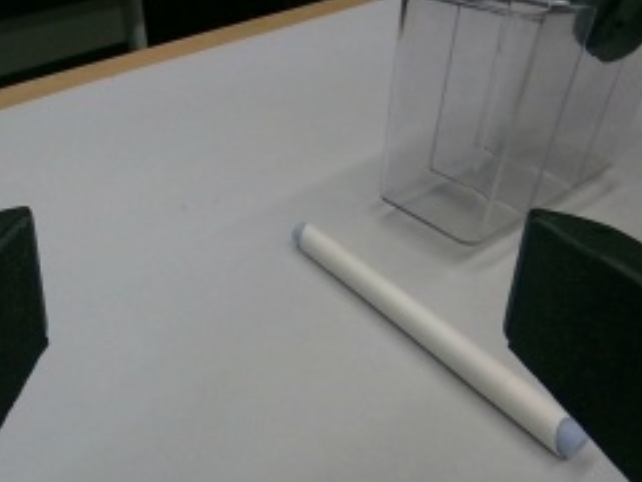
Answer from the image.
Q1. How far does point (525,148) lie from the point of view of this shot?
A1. Approximately 0.270 m.

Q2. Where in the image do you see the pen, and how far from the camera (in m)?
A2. (434,336), 0.230 m

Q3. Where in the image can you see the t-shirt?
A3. I can't see the t-shirt here.

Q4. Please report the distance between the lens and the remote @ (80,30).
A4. This photo doesn't show any remote.

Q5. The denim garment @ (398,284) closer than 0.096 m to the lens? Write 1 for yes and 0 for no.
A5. I can't see the denim garment here.

